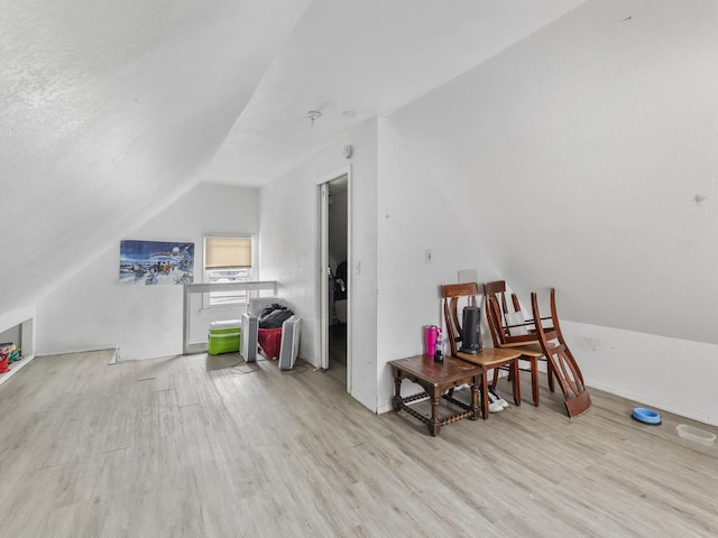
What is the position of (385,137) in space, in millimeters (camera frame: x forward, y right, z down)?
(2777, 217, -1087)

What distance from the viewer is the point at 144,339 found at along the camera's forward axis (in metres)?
4.80

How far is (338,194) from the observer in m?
5.39

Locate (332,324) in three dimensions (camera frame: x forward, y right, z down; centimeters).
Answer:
(612, -48, 101)

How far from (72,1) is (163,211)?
501cm

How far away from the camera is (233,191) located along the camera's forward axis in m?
5.45

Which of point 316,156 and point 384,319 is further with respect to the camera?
point 316,156

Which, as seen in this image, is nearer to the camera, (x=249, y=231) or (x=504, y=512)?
(x=504, y=512)

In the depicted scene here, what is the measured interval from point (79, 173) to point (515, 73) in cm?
221

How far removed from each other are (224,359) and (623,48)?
14.6 feet

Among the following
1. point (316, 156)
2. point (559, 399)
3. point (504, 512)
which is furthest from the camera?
point (316, 156)

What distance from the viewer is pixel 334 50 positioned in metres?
1.87

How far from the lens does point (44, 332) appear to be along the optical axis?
418cm

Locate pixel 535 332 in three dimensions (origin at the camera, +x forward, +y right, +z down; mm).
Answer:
(3092, 1622, 582)

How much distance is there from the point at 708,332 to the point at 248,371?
4.09 meters

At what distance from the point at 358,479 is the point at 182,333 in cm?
380

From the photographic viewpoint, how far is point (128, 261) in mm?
4680

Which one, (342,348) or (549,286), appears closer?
(549,286)

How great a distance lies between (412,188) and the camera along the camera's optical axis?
2922 millimetres

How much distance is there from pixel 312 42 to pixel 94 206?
1523 mm

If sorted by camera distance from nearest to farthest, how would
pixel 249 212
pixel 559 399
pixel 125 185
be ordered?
pixel 125 185 < pixel 559 399 < pixel 249 212

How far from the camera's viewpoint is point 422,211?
118 inches

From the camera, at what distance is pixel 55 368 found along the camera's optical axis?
372 cm
